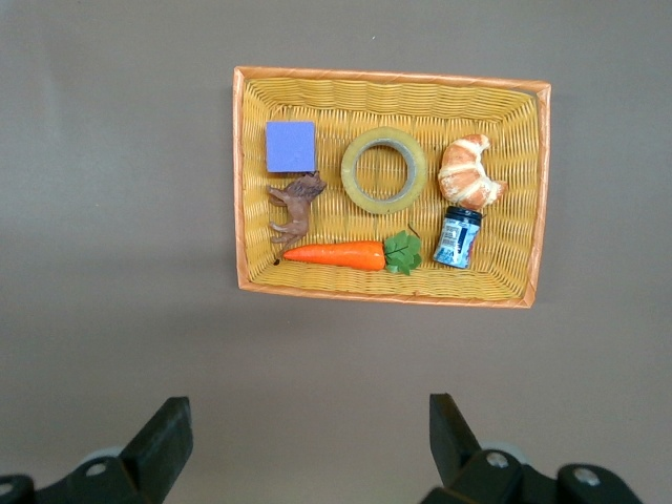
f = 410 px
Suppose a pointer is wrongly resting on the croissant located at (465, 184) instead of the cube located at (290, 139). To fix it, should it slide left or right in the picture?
left

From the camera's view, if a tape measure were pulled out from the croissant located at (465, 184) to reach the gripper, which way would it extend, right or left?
left

